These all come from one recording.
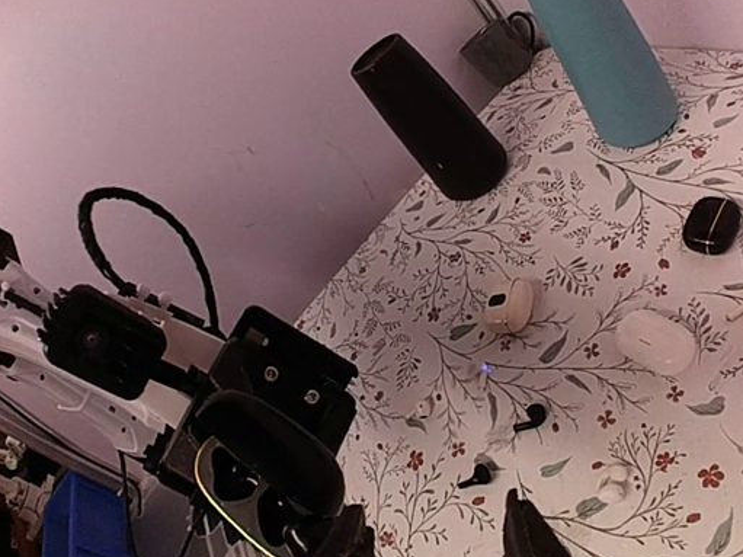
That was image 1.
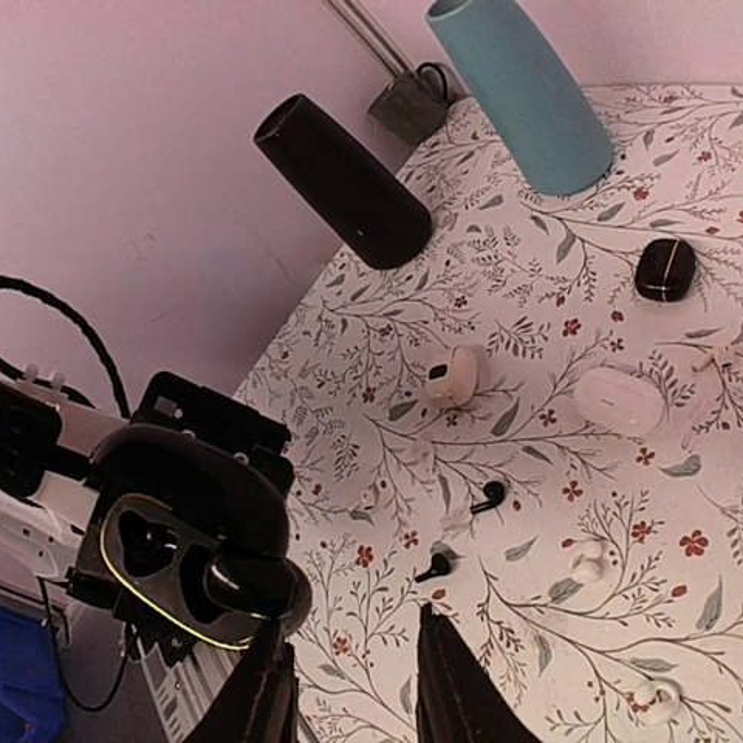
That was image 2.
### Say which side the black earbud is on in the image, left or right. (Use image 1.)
Right

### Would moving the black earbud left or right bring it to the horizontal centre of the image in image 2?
Left

